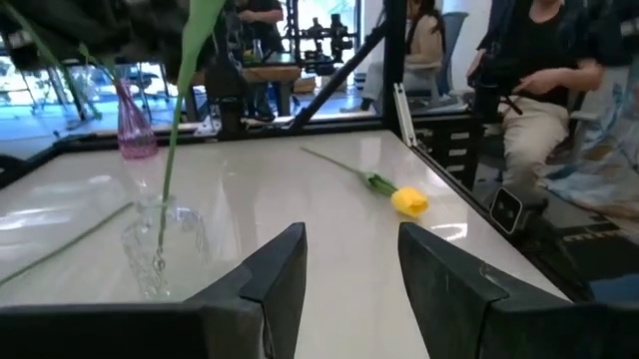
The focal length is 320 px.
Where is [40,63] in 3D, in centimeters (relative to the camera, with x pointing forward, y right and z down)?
(30.5, -26.9, -11.4)

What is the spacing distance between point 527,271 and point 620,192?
2185 millimetres

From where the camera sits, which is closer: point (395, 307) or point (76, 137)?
point (395, 307)

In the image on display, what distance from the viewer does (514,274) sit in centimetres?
32.2

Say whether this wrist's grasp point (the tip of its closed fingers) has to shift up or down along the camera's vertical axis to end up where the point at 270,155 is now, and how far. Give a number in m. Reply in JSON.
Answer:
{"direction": "up", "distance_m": 0.074}

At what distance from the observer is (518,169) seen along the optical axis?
129.0 centimetres

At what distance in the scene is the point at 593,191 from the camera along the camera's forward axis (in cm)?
204.2

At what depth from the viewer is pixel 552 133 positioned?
4.495ft

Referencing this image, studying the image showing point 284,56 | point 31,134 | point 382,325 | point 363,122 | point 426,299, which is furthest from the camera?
point 31,134

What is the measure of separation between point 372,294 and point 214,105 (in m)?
0.549

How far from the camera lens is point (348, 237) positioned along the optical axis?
0.388 metres

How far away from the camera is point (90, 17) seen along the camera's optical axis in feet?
0.845

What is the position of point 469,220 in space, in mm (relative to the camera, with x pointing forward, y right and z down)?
(410, 187, 49)

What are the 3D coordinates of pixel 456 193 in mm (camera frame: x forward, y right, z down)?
(473, 197, 16)

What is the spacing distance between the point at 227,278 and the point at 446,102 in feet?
8.925

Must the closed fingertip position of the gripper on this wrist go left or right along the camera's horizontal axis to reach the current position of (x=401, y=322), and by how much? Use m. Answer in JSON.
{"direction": "right", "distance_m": 0.058}

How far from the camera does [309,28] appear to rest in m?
2.177

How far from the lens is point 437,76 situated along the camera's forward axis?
96.66 inches

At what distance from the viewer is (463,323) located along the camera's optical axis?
0.216ft

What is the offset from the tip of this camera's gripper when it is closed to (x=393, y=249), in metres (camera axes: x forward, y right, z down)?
(0.256, 0.070, 0.057)

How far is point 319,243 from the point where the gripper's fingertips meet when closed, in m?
0.276

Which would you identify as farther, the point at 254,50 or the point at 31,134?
the point at 31,134

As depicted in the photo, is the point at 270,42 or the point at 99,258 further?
the point at 270,42

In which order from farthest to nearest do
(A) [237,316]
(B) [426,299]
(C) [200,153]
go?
(C) [200,153] → (B) [426,299] → (A) [237,316]

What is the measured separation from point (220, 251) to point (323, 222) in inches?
5.18

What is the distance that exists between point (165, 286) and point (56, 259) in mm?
205

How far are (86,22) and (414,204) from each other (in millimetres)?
371
